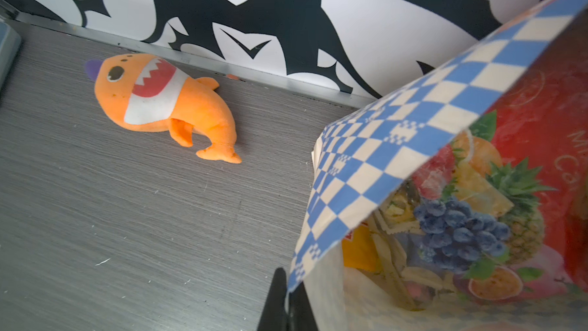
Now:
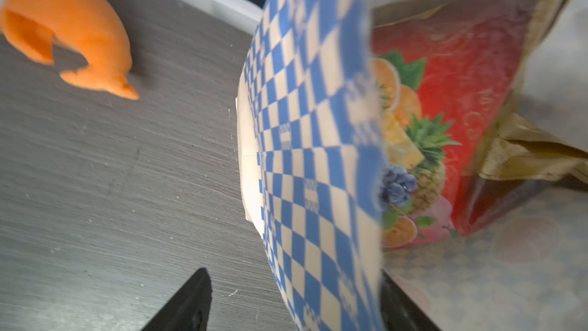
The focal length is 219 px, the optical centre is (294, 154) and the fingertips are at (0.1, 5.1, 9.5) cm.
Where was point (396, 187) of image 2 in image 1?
[486, 236]
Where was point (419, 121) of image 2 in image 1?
[501, 169]
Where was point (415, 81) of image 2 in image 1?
[489, 132]
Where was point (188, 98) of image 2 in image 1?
[274, 157]
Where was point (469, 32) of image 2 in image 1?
[544, 79]
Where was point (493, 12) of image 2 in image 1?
[571, 56]
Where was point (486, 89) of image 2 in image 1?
[577, 132]
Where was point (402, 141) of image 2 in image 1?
[486, 190]
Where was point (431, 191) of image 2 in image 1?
[530, 239]
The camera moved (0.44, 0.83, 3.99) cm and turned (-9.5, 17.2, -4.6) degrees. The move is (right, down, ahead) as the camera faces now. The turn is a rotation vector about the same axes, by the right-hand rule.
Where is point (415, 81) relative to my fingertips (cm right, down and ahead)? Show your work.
In image 1: (489, 132)
Lens distortion: small, but non-square pixels can throw off triangulation
Estimated depth: about 14.7 cm
Right of the camera: about 8.1 cm
Down from the camera: about -4.5 cm
Offset = (right, down, depth) - fingertips = (8.1, -4.5, 14.7) - (0.1, 5.1, 9.5) = (8.0, -9.6, 5.2) cm
Would closing now pinch that exact spot? no
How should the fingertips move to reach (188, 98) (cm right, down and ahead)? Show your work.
In image 1: (274, 157)
Lens distortion: small
Without the rotation = (274, 157) rotated by (9.5, -17.2, 4.6) degrees = (204, 114)
Shift in x = 204 - 188 = 16 px
Pixels from centre = 204 - 294 = -90 px
Depth = (focal length * move right - pixels from centre * move ahead) / shift = (219 * 0.44 - (-90) * 3.99) / 16 = (96.36 - (-359.1)) / 16 = 455.46 / 16 = 28.5 cm
Right of the camera: about -13.8 cm
Down from the camera: about -6.8 cm
Offset = (right, down, depth) - fingertips = (-13.8, -6.8, 28.5) - (0.1, 5.1, 9.5) = (-13.9, -11.9, 19.0) cm
Would closing now pinch that exact spot? no
